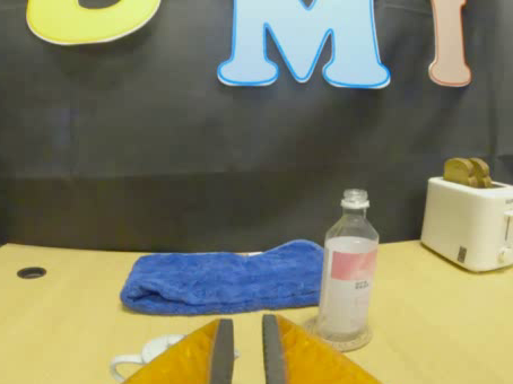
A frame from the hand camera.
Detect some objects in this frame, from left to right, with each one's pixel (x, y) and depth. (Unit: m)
1. blue towel: [288, 275], 0.543 m
2. clear glass bottle: [351, 244], 0.373 m

